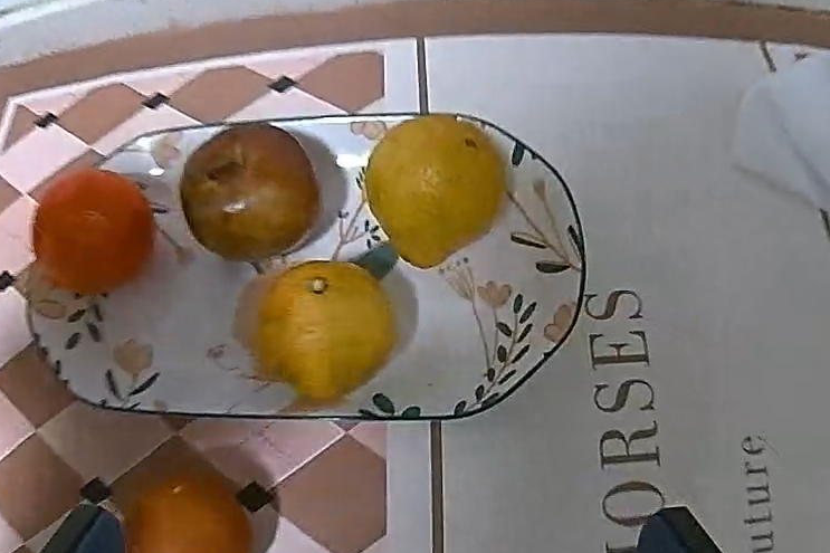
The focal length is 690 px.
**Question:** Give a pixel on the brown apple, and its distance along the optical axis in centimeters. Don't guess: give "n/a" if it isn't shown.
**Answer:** (249, 203), 29.6 centimeters

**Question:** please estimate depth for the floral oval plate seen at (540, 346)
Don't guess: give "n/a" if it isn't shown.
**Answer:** 29.2 centimeters

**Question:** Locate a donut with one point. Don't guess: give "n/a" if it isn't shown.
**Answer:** n/a

